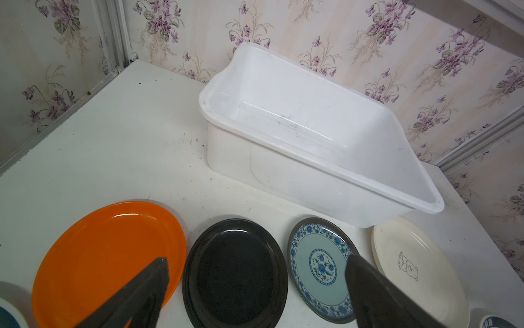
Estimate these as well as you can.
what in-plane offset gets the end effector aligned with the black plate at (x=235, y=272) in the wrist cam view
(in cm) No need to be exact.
3 cm left, 17 cm down.
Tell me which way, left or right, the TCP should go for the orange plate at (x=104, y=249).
Left.
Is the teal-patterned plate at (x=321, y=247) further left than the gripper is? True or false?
False.
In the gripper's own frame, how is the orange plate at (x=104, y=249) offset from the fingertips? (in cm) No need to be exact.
19 cm left, 11 cm down, 10 cm forward.
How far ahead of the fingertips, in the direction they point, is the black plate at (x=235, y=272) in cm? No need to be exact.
11 cm.
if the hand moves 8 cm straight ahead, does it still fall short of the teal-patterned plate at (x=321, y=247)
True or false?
True.
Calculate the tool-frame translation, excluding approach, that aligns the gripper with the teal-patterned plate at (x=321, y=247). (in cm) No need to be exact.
12 cm right, 20 cm down.
